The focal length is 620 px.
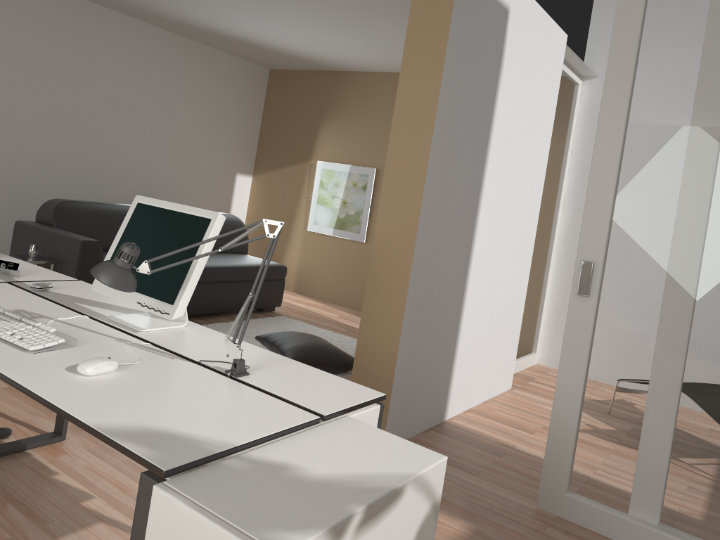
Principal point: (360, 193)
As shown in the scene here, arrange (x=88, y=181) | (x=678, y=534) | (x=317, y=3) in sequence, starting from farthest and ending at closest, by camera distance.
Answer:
(x=88, y=181)
(x=317, y=3)
(x=678, y=534)

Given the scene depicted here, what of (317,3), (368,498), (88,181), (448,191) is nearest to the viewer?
(368,498)

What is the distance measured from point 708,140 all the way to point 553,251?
3085mm

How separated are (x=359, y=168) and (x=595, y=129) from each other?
8.20ft

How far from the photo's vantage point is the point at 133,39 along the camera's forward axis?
6144 millimetres

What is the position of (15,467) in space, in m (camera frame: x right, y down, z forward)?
(-1.34, 1.07, 2.41)

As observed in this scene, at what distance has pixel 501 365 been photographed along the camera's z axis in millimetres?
4404

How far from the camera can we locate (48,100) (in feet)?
18.2

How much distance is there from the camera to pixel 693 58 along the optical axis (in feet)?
8.55

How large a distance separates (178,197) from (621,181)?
5208mm

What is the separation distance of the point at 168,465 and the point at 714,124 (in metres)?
2.41

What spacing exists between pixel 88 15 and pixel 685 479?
226 inches

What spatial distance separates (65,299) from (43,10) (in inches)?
157

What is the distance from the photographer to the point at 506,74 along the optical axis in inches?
149

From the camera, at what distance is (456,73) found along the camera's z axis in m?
3.25

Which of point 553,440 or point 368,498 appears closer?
point 368,498

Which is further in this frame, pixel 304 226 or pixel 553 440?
pixel 304 226

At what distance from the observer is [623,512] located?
2.60 meters

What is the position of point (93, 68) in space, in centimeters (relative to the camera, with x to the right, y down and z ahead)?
(-252, -118, 584)

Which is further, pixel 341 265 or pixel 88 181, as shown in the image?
pixel 341 265

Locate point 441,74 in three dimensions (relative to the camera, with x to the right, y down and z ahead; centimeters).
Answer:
(41, -60, 312)

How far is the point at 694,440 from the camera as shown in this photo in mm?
2480

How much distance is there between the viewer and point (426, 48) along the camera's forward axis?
3.19 m
